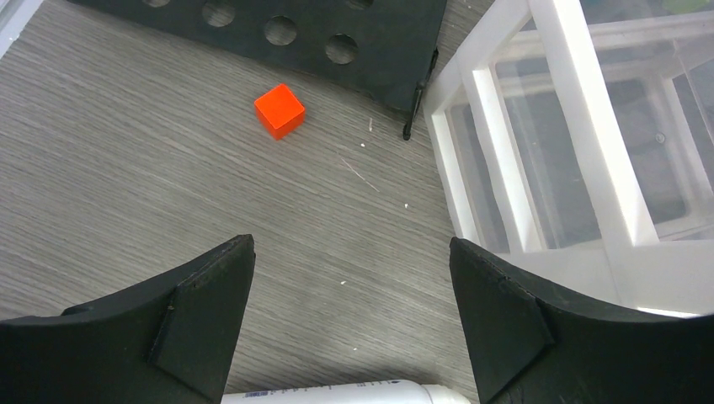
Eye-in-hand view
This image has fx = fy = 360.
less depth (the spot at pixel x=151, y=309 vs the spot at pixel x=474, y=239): the spot at pixel x=151, y=309
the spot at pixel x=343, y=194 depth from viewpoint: 10.3 in
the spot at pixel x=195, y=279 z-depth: 3.8 in
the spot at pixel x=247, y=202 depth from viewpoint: 9.8 in
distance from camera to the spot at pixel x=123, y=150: 9.5 in
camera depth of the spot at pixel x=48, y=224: 8.9 in
